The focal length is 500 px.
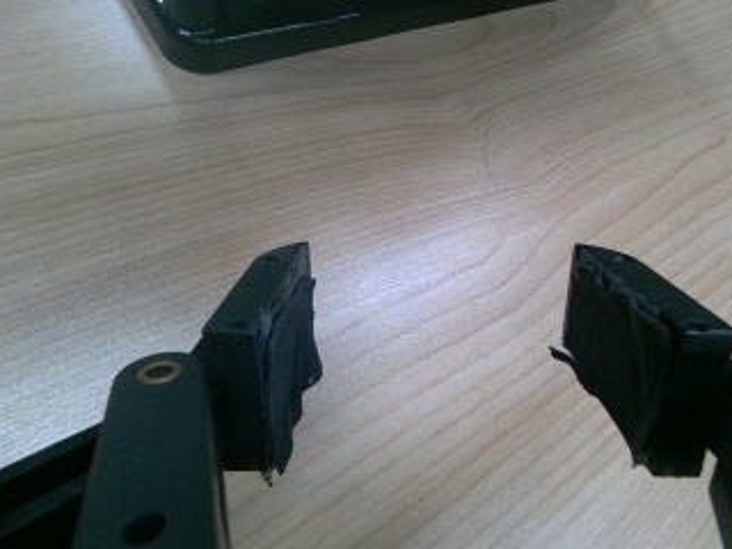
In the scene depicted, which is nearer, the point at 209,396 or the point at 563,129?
the point at 209,396

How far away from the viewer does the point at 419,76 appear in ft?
0.636

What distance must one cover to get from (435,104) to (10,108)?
0.136 metres

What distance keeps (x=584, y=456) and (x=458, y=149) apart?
4.42 inches

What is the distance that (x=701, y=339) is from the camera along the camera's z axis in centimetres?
6.5

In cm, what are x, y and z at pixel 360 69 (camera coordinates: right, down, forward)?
(-0.2, -7.7, 18.7)

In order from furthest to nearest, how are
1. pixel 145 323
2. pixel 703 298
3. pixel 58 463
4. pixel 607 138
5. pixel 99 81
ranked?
pixel 607 138
pixel 703 298
pixel 99 81
pixel 145 323
pixel 58 463

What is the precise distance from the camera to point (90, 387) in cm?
11.9

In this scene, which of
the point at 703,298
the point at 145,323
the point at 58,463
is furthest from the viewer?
the point at 703,298

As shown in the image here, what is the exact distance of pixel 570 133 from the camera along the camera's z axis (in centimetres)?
20.5

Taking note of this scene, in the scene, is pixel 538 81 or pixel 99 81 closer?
pixel 99 81

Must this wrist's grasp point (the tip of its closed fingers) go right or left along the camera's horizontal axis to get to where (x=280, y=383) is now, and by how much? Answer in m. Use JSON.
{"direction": "left", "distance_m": 0.029}

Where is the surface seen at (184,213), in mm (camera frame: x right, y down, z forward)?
(-51, -17, 144)

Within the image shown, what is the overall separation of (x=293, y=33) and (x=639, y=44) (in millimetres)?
187

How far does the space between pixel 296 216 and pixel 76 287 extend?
0.061 metres

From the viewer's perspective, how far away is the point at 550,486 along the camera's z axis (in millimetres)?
139

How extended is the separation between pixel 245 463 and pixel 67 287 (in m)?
0.080

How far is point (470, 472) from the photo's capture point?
0.135 m

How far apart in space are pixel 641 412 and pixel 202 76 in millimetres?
158

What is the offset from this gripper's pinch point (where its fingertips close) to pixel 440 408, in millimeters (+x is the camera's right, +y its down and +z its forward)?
(6, 36, 29)

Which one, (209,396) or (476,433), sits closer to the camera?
(209,396)

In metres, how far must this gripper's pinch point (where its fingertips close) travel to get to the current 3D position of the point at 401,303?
0.040

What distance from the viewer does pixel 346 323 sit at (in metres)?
0.143

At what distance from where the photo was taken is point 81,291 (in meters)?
0.128

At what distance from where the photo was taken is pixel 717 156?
228 millimetres

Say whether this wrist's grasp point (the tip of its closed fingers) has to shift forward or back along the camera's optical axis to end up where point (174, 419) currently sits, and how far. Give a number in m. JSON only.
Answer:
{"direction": "back", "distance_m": 0.051}

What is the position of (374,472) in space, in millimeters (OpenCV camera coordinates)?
(2, 51, 128)
